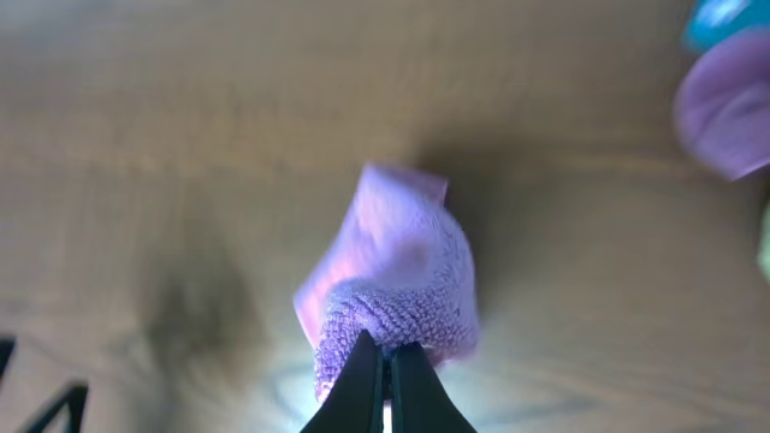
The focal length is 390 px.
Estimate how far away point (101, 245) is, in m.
0.491
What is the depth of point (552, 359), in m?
0.314
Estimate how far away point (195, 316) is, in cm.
42.8
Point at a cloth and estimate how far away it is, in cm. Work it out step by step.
Pixel: (723, 98)
Endpoints: (722, 42), (722, 173)
Apparent size = 173 - 42 = 131 px
Real size: about 9.7 cm
Depth = focal length * real size / apparent size = 390 * 9.7 / 131 = 28.9 cm
